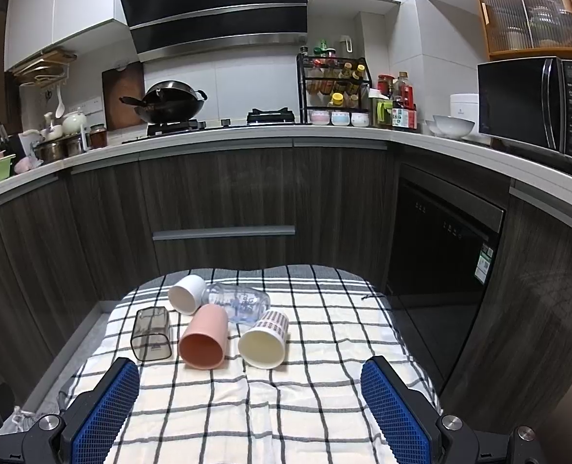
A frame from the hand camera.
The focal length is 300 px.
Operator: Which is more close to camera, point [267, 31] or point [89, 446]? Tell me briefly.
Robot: Point [89, 446] is the nearer one.
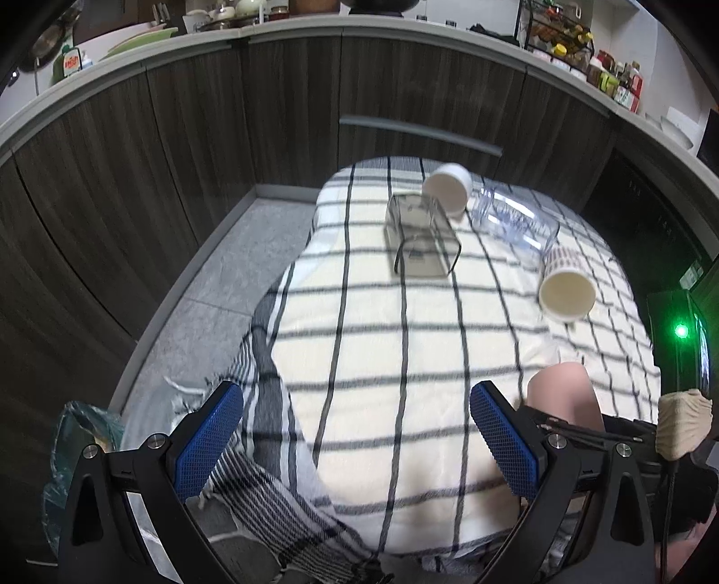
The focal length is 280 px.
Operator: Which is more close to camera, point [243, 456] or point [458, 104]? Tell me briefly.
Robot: Point [243, 456] is the nearer one.
